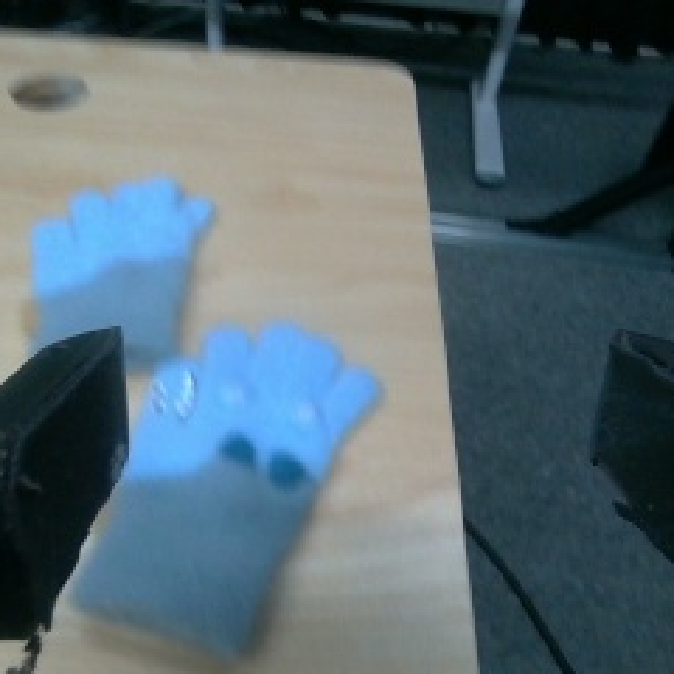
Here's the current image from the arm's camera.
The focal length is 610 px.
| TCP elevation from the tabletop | 11.9 centimeters |
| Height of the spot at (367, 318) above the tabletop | 0.0 centimeters |
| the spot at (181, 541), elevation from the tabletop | 1.7 centimeters |
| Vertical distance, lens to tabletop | 20.6 centimeters |
